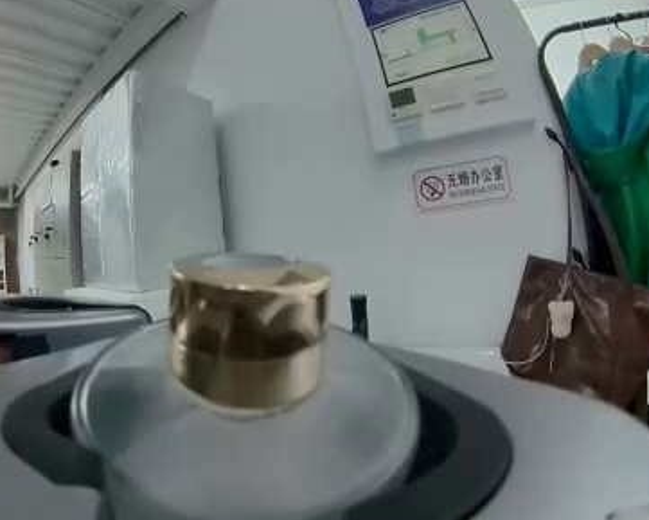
deeper object, point (x=27, y=63) vs point (x=401, y=152):
point (x=27, y=63)
point (x=11, y=233) observed depth:
273.1 centimeters
point (x=385, y=306) to point (x=97, y=170) dist:
98.8 centimeters
point (x=103, y=29) compared to point (x=385, y=306), nearer:
point (x=385, y=306)
